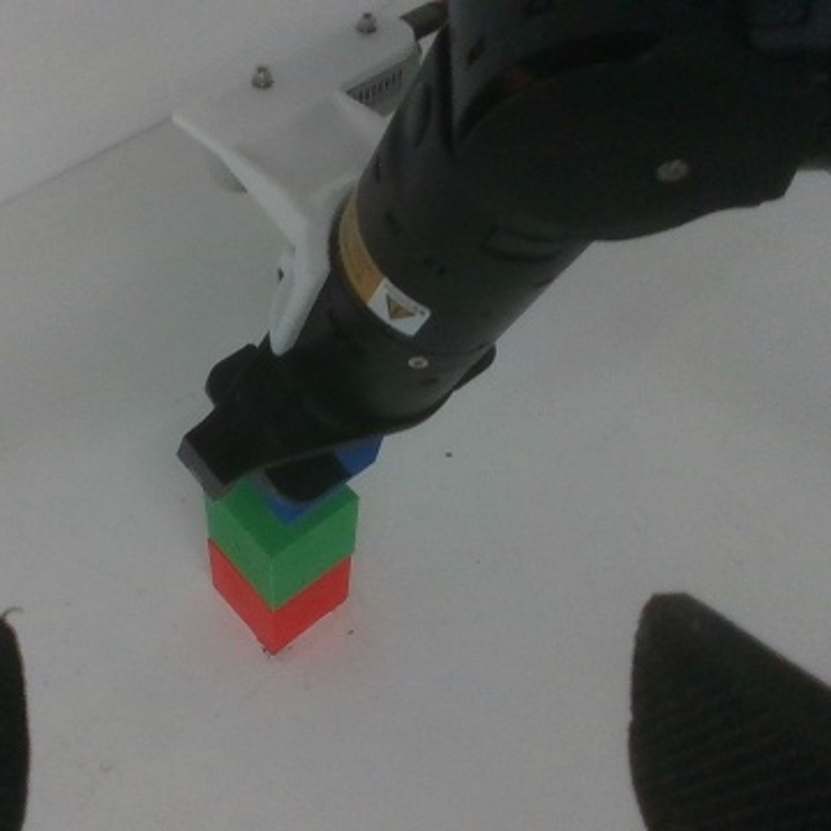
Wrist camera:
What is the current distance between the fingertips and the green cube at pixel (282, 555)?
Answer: Around 33.3 cm to the green cube at pixel (282, 555).
